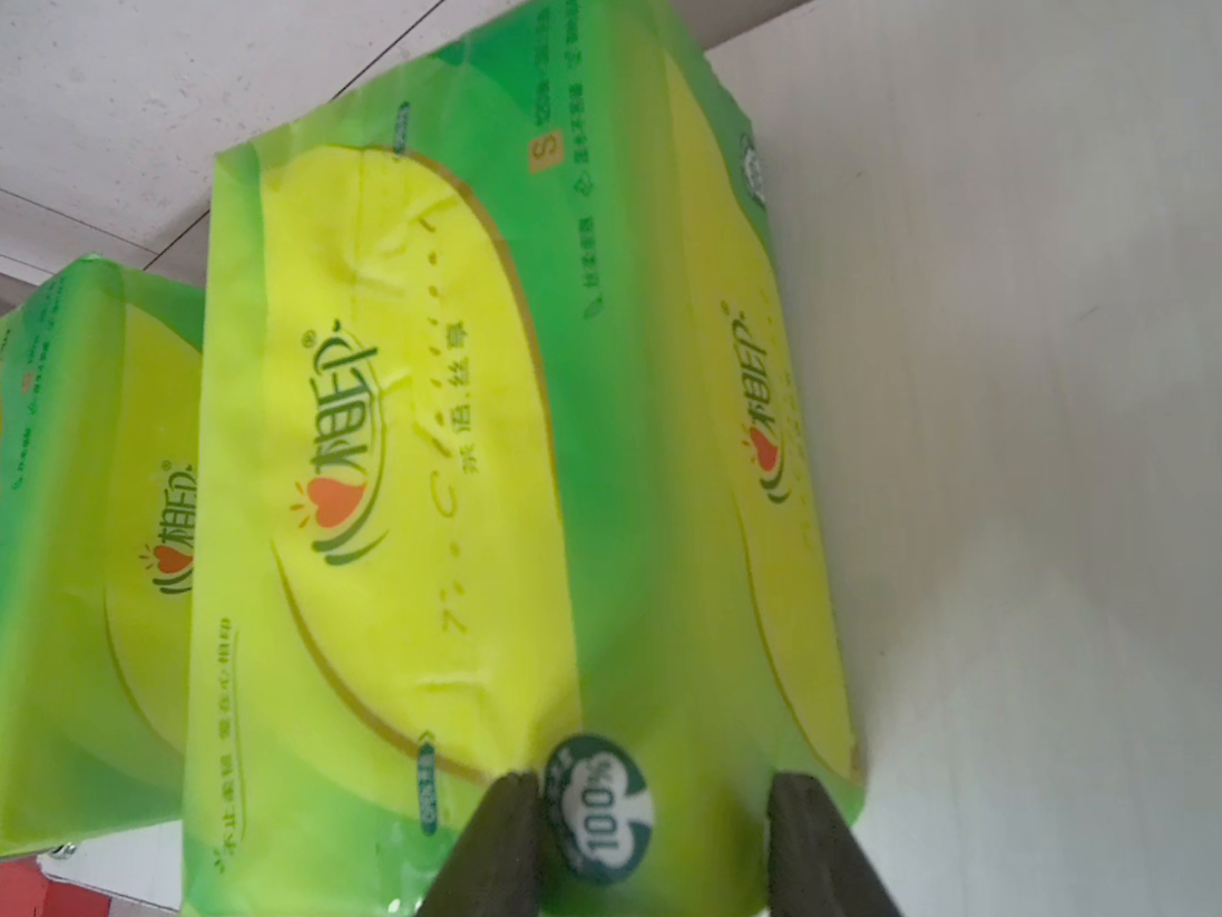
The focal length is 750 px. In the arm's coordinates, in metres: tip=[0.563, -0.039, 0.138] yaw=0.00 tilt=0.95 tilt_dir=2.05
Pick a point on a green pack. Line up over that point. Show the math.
Green pack: pixel (498, 458)
Where the gripper would land: (656, 806)
Error right in the image ~ -0.017 m
Error up in the image ~ 0.041 m
Image right, in the arm's axes = (cos(yaw), sin(yaw)) = (cos(0.00), sin(0.00)) = (1.000, 0.000)
Image up, in the arm's axes = (-sin(yaw), cos(yaw)) = (0.000, 1.000)
Move = error right * image right + error up * image up = -0.017 * (1.000, 0.000) + 0.041 * (0.000, 1.000) = (-0.017, 0.041) m
Target = tip + move = (0.563, -0.039) + (-0.017, 0.041) = (0.546, 0.002) m
Length of the move = sqrt((-0.017)**2 + 0.041**2) = 0.044 m
Lined up already (within 0.02 m)? 0.044 >= 0.02, so no
